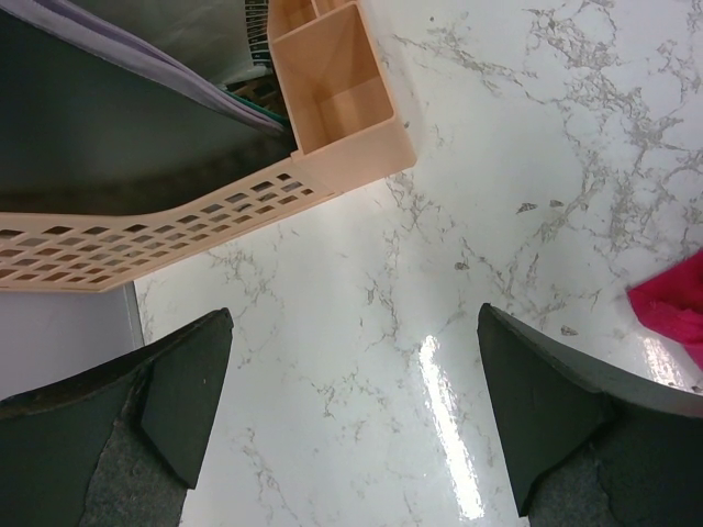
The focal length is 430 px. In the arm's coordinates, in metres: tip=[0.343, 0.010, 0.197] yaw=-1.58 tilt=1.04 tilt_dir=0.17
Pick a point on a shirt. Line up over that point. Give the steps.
Shirt: at (676, 309)
Where the gripper would land: (428, 320)
Error right in the picture ≈ 0.157 m
Error up in the picture ≈ 0.005 m
Picture right, in the arm's axes = (cos(yaw), sin(yaw)) = (cos(-1.58), sin(-1.58)) = (-0.009, -1.000)
Picture up, in the arm's axes = (-sin(yaw), cos(yaw)) = (1.000, -0.009)
Move = error right × picture right + error up × picture up = 0.157 × (-0.009, -1.000) + 0.005 × (1.000, -0.009) = (0.004, -0.157) m
Target = tip + move = (0.343, 0.010) + (0.004, -0.157) = (0.347, -0.147) m
Length of the move = √(0.004² + (-0.157)²) = 0.157 m
Already lined up (within 0.02 m)? 0.157 ≥ 0.02, so no
